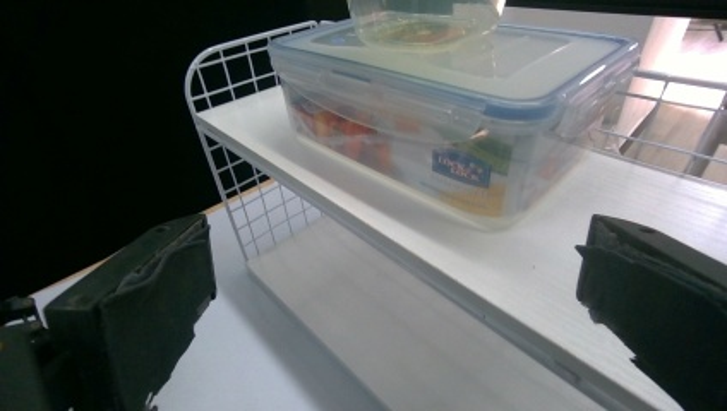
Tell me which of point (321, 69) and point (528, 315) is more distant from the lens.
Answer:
I'd go with point (321, 69).
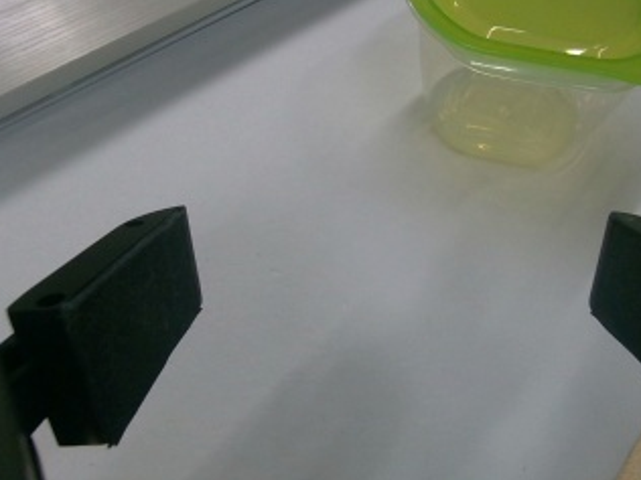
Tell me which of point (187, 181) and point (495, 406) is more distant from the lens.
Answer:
I'd go with point (187, 181).
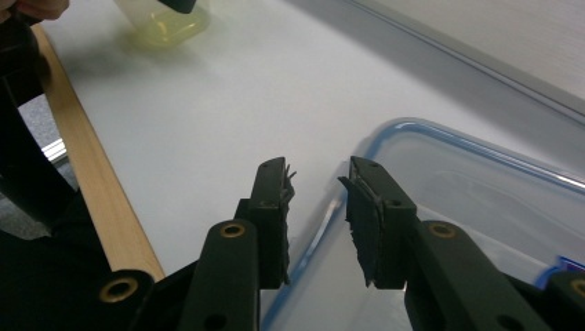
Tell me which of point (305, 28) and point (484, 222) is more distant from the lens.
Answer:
I'd go with point (305, 28).
